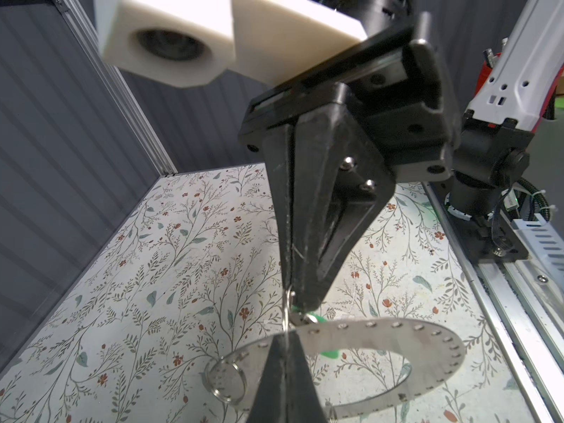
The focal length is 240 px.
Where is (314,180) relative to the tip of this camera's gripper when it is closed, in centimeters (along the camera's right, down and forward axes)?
(1.3, -6.3, 0.3)

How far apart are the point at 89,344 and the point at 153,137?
1.810 ft

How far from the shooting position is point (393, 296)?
327mm

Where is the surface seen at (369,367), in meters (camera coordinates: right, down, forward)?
(0.102, 0.171, 0.276)

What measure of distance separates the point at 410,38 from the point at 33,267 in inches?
26.34

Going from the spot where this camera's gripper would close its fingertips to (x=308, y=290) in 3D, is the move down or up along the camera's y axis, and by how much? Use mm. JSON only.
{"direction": "up", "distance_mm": 19}

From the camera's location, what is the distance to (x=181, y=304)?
1.312 ft

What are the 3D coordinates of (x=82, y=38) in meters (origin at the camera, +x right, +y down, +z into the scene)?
(-0.476, -0.385, 0.571)

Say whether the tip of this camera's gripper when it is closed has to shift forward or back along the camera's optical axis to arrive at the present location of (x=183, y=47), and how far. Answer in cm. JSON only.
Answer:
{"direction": "back", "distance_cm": 2.4}

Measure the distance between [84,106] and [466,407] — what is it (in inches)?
33.57

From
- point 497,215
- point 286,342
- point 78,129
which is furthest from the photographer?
point 78,129

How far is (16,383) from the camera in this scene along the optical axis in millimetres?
370

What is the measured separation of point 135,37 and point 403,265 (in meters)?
0.385

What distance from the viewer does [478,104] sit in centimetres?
29.7

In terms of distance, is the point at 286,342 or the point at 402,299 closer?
the point at 286,342

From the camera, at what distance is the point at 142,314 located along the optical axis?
40.5 cm

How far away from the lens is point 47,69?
509 millimetres

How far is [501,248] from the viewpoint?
325 millimetres

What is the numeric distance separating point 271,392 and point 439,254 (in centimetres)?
37.5

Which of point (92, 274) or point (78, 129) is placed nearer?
point (92, 274)

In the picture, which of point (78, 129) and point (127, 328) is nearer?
point (127, 328)

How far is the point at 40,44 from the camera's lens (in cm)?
49.8

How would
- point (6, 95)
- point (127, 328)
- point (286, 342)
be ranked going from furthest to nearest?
point (6, 95) > point (127, 328) > point (286, 342)

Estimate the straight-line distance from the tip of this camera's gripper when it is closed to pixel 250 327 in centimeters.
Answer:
27.5

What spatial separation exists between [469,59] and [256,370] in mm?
708

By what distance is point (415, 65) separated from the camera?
0.281 feet

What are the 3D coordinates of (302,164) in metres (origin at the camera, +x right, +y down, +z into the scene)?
(0.009, -0.018, 0.101)
